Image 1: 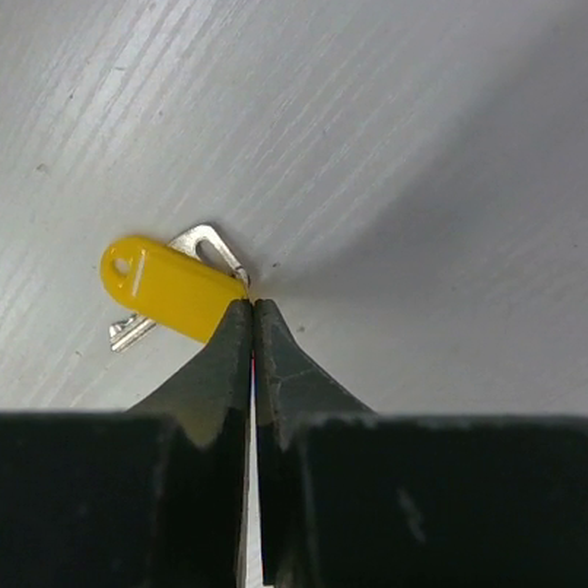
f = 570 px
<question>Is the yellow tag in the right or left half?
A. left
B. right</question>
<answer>A</answer>
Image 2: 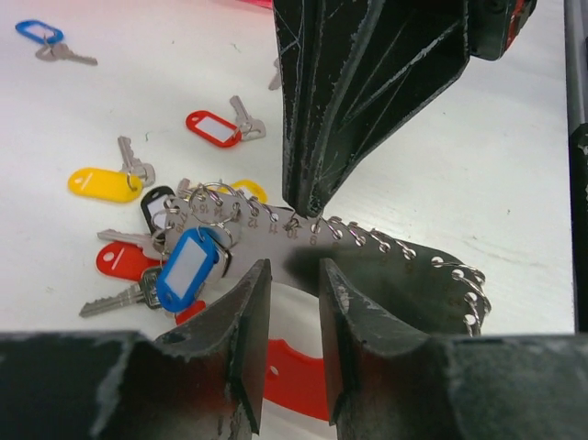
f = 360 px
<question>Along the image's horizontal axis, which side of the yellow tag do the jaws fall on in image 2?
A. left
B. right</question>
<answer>B</answer>
